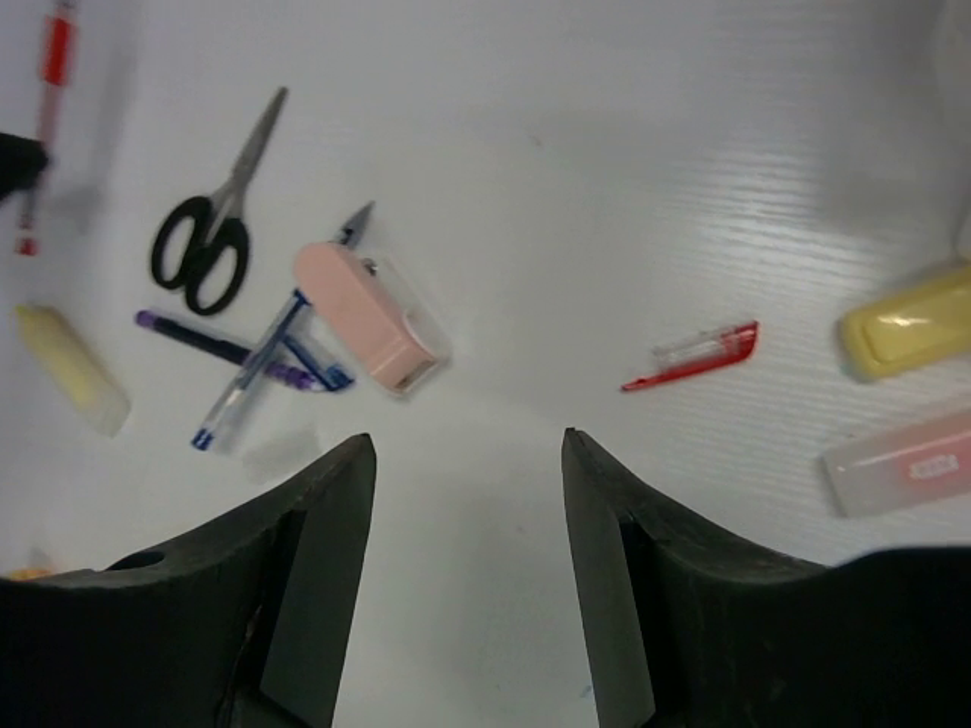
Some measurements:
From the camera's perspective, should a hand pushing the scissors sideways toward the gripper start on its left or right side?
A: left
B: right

A

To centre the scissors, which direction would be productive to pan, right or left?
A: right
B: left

B

